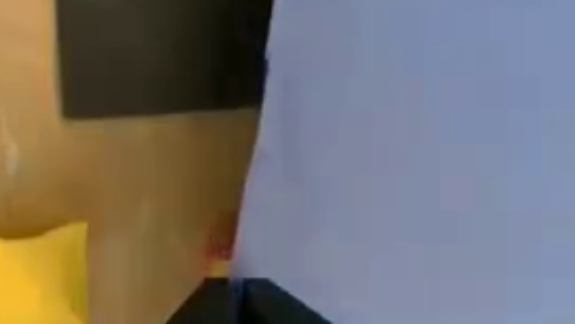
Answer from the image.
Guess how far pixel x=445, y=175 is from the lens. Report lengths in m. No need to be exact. Roughly 0.14 m
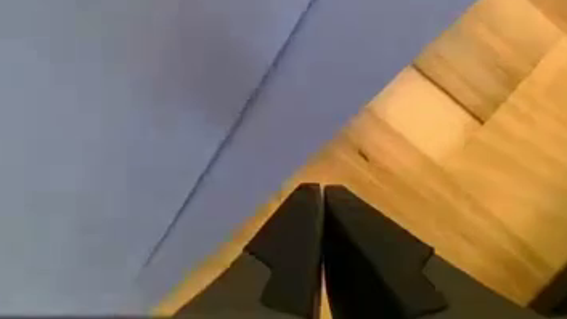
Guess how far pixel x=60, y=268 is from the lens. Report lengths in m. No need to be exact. Roughly 0.13 m
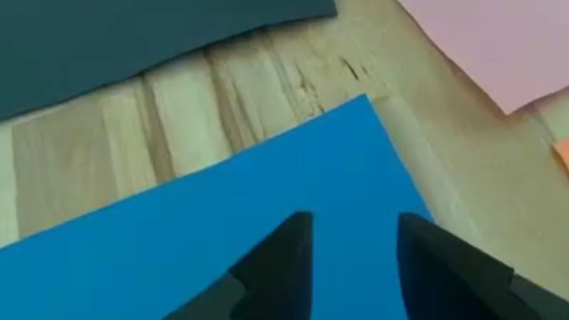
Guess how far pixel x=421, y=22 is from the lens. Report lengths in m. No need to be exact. Roughly 0.22 m
